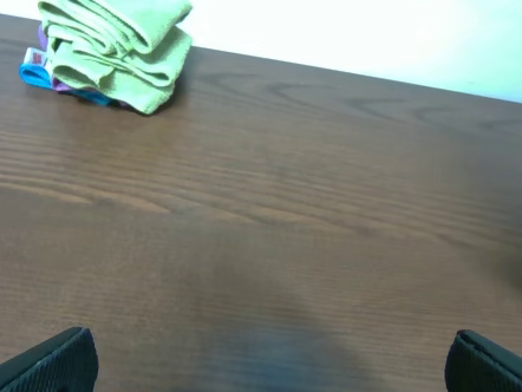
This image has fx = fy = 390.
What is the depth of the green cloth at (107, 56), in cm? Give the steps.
True span ≈ 13.9 cm
Edges: (49, 56), (186, 56)
Span in pixels = 186 − 49 = 137 px
Depth = focal length × true span ÷ span in pixels = 390 × 13.9 ÷ 137 = 39.6 cm
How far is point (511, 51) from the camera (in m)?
0.597
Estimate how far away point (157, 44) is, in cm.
38.3
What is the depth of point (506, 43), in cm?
58.9
